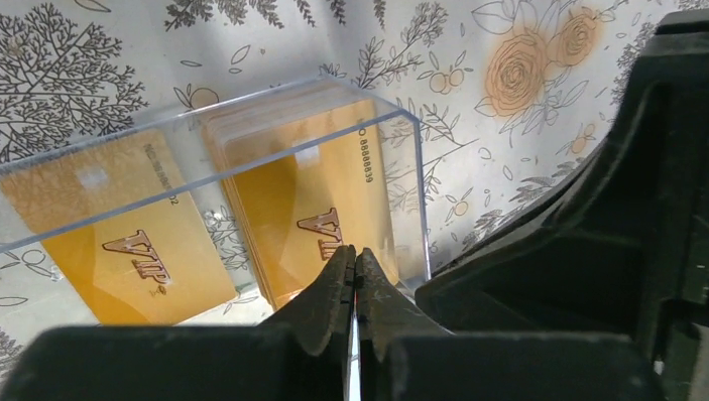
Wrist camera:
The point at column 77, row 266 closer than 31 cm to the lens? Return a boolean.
true
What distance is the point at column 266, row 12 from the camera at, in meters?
0.159 m
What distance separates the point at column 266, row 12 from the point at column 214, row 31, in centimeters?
2.0 cm
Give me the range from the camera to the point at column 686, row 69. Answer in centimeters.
6.7 cm
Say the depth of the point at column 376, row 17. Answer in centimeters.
17.6 cm
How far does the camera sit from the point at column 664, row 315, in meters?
0.088 m
